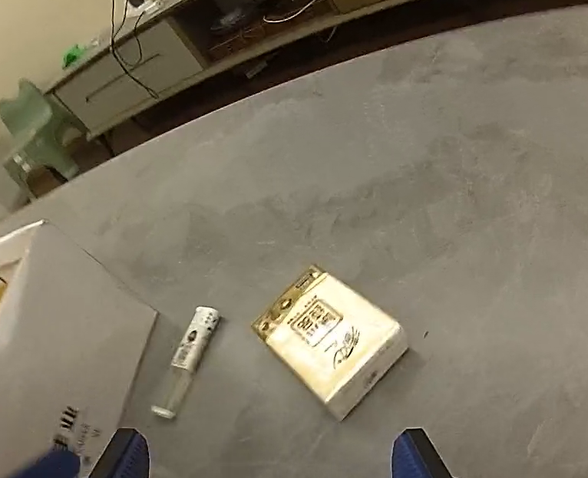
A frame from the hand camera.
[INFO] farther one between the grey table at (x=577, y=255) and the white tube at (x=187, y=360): The white tube.
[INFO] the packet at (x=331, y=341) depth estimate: 0.233m.
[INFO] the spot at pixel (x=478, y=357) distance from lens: 0.216m.
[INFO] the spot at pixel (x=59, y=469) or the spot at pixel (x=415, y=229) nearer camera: The spot at pixel (x=59, y=469).
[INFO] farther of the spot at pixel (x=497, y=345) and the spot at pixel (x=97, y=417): The spot at pixel (x=97, y=417).
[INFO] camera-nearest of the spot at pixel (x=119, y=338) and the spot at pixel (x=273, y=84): The spot at pixel (x=119, y=338).
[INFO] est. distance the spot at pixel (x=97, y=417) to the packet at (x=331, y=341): 0.171m.
